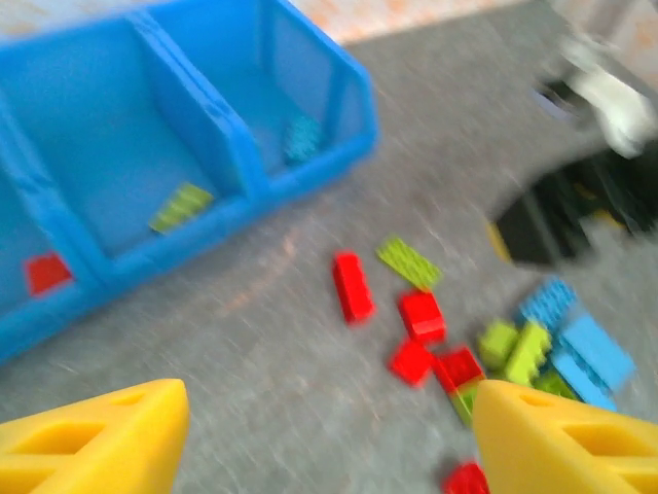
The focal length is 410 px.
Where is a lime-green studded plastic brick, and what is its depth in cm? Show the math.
Position in the image: (405, 261)
Edge pixels: (383, 243), (434, 283)
Size in the image = √((434 − 383)² + (283 − 243)²) = 65 px
True size ≈ 6.6 cm
Distance = focal length × true size / size in the image = 410 × 6.6 / 65 = 41.6 cm
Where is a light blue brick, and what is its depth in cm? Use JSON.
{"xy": [586, 340], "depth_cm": 37.4}
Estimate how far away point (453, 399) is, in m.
0.351
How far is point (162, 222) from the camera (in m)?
0.403
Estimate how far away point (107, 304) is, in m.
0.370
